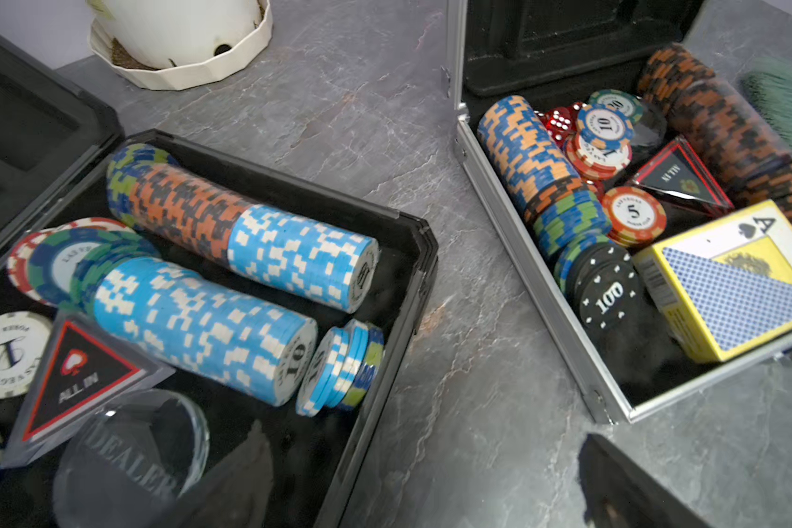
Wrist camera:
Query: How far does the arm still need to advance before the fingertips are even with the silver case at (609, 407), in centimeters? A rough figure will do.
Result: about 5 centimeters
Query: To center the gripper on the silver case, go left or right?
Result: right
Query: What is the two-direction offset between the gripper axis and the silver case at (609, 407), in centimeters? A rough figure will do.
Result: 10 centimeters right and 4 centimeters down
